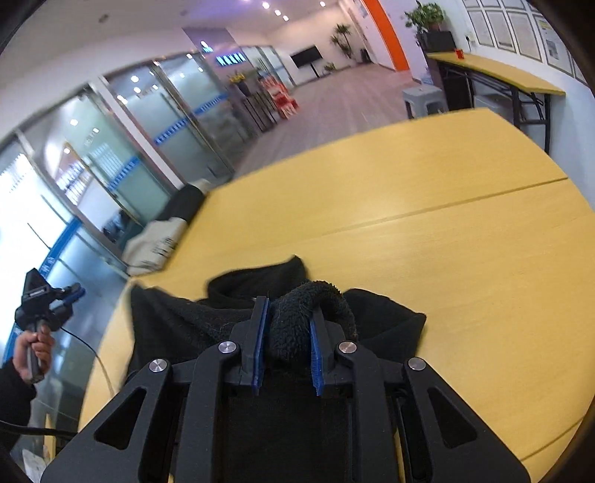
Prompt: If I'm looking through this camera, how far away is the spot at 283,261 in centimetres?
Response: Roughly 45 cm.

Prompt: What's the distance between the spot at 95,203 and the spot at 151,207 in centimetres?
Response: Roughly 85 cm.

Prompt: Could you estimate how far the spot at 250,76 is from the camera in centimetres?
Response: Roughly 389 cm.

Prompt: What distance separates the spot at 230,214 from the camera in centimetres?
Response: Roughly 69 cm.

